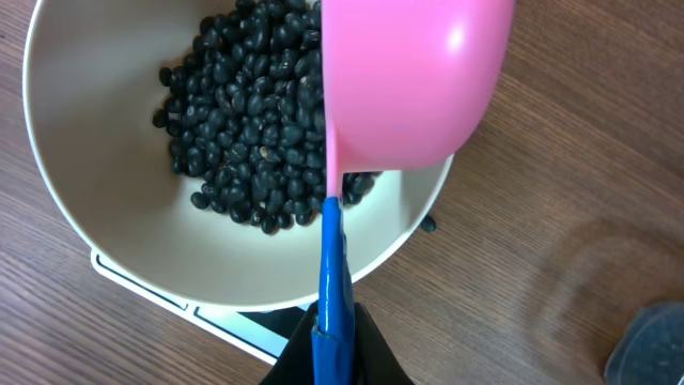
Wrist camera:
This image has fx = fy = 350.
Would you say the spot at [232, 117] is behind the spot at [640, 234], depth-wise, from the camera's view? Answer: No.
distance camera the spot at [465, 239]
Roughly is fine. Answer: 24 centimeters.
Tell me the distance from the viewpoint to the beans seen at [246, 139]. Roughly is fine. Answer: 18 centimeters.
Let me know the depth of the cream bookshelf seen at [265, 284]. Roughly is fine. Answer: Not in the image.
